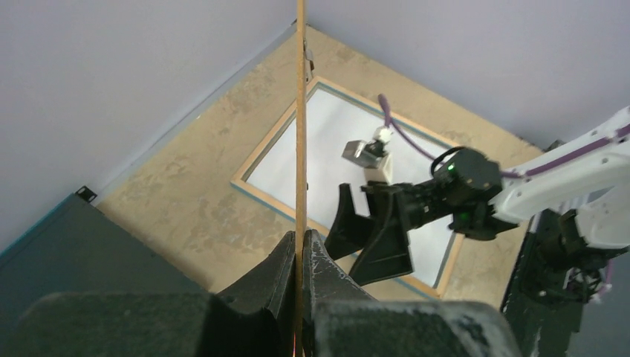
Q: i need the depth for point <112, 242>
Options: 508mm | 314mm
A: 508mm
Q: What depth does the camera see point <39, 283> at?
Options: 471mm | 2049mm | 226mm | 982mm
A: 471mm
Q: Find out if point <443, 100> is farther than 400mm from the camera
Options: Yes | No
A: Yes
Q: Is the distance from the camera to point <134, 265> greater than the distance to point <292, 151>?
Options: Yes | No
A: No
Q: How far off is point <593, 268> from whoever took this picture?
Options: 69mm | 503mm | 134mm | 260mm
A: 503mm
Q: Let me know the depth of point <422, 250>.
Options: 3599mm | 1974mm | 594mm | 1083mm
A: 594mm
